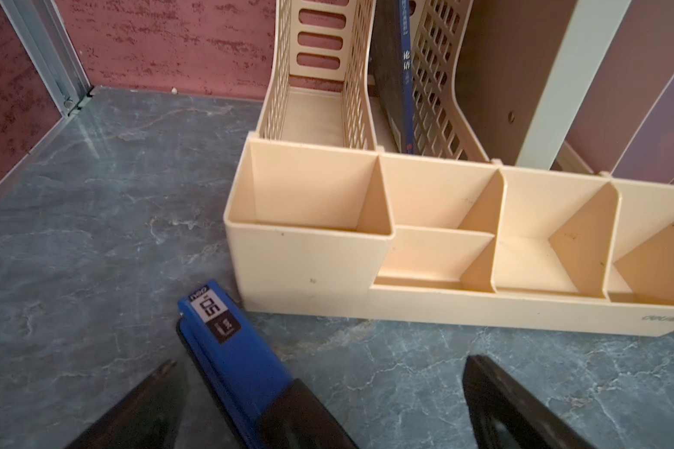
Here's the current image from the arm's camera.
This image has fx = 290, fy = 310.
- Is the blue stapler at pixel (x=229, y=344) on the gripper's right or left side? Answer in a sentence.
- In this image, the blue stapler at pixel (x=229, y=344) sits on the gripper's left.
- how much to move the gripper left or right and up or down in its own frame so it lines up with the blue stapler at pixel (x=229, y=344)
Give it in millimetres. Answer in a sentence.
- To line the gripper up with the blue stapler at pixel (x=229, y=344) in its own frame, it should move 49 millimetres to the left and 38 millimetres down.
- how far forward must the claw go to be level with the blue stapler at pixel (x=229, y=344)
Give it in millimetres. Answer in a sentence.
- The blue stapler at pixel (x=229, y=344) lies ahead of the gripper tips, along the gripper axis, by 40 millimetres.
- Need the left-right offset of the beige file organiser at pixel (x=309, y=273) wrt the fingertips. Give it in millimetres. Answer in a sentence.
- The left/right displacement of the beige file organiser at pixel (x=309, y=273) relative to the tool tip is 9 millimetres to the left.
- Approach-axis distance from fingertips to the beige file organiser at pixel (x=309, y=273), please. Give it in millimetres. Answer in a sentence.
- To be level with the beige file organiser at pixel (x=309, y=273), the gripper must still advance 68 millimetres.
